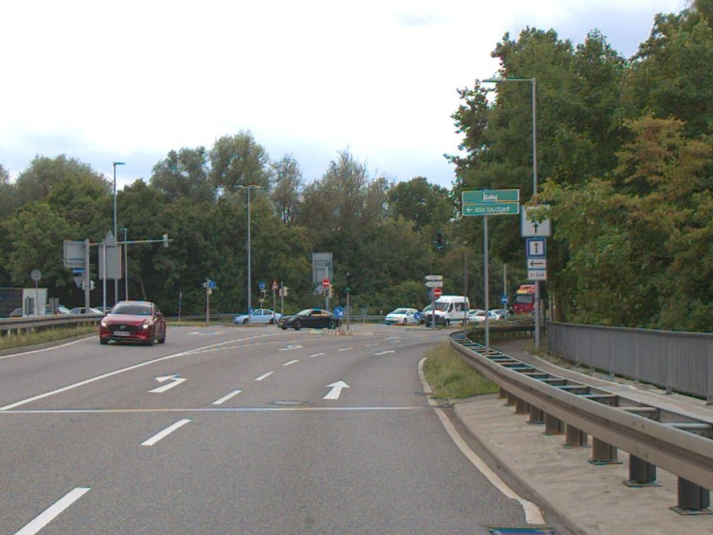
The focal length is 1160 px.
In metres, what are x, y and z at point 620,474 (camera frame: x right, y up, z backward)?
(2.27, -1.71, -10.18)

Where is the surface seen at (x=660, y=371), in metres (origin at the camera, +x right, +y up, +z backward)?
(5.15, -1.69, -20.14)

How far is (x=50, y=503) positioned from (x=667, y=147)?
84.8 feet

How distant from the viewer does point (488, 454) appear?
488 inches

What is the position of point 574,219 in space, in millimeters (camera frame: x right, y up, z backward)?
(5855, 1218, -31866)

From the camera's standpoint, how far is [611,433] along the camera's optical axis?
9568mm

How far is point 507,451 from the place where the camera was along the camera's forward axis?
12.2m

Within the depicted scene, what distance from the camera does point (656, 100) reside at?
111 ft

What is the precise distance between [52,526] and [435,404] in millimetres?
11948

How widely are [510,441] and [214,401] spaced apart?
648cm

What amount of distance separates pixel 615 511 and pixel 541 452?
335cm

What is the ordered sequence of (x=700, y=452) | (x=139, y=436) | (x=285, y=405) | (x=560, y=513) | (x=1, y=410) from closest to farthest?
(x=700, y=452), (x=560, y=513), (x=139, y=436), (x=1, y=410), (x=285, y=405)

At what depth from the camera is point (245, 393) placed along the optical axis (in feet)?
65.5

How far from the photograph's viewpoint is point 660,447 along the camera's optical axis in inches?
322

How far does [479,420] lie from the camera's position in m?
15.6

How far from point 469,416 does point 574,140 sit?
66.4 feet

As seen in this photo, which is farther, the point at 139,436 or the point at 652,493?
the point at 139,436

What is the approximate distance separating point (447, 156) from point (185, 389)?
120 feet

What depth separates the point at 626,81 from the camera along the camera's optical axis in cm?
4161

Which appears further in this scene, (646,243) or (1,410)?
(646,243)

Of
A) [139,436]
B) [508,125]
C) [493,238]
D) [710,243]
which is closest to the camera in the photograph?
[139,436]

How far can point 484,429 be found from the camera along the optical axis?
14.6 metres

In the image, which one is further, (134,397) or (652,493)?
(134,397)
